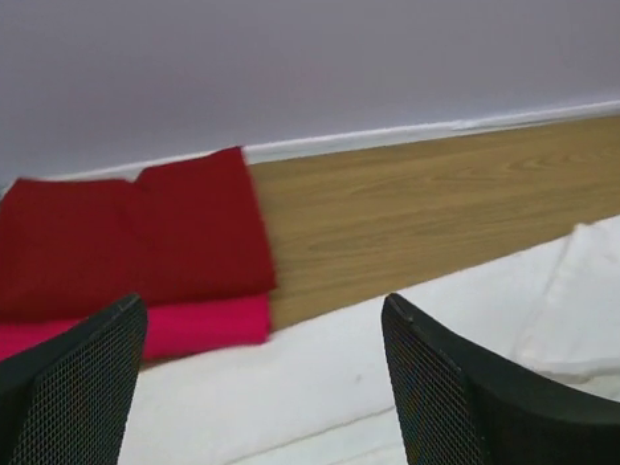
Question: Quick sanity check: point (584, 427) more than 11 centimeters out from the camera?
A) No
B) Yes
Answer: A)

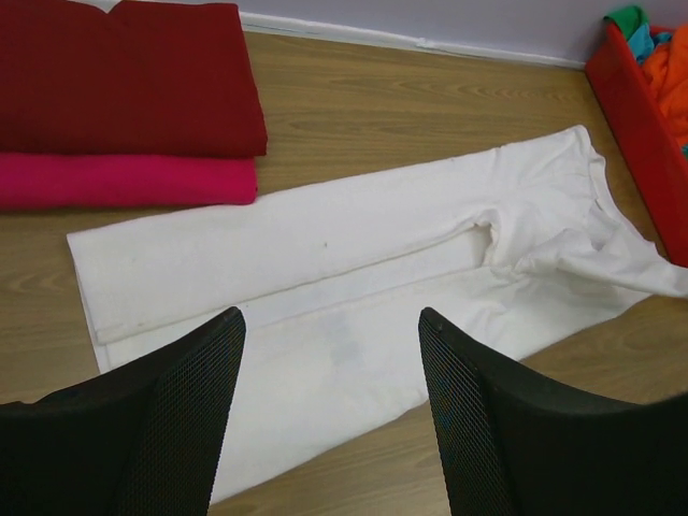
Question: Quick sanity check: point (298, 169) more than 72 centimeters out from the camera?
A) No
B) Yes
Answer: A)

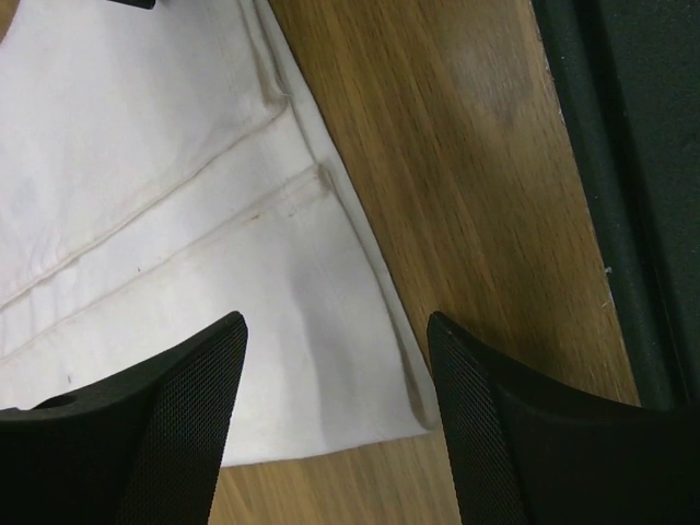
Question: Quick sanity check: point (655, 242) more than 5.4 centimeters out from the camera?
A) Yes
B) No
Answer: A)

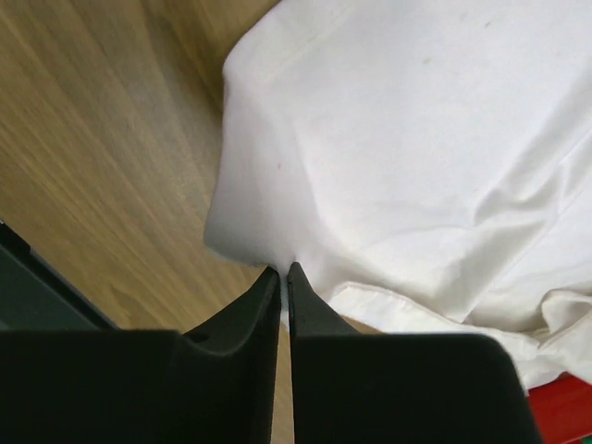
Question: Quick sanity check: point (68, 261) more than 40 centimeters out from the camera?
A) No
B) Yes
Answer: A)

